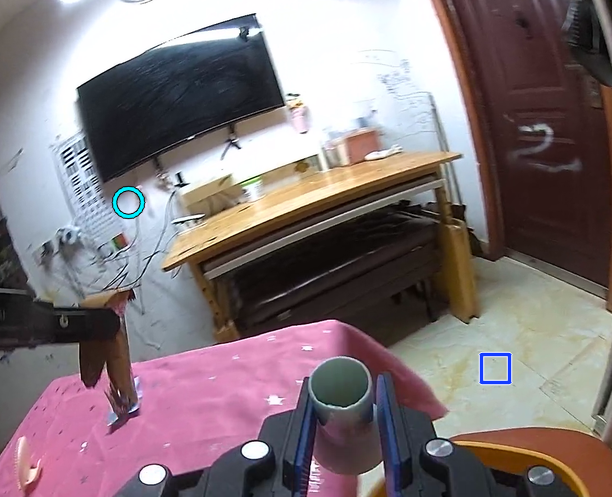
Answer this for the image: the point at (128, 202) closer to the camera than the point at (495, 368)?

no

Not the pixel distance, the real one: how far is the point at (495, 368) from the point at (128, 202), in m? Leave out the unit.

1.82

